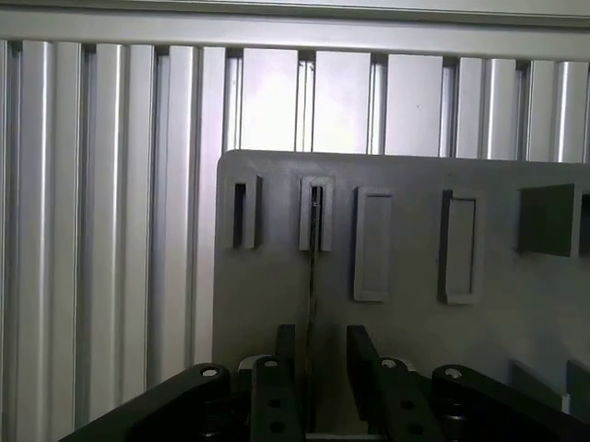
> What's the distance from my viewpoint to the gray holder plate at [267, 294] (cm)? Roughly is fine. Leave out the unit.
19
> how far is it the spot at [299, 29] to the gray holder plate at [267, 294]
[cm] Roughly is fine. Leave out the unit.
15
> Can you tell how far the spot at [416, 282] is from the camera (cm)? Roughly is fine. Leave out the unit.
19
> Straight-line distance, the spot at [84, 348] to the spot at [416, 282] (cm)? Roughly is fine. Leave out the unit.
19
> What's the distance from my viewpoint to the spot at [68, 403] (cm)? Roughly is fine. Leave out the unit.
20
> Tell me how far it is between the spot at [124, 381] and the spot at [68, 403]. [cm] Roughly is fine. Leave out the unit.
3
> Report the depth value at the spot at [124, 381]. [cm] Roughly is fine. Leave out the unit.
20
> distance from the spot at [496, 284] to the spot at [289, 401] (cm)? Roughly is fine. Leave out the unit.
15
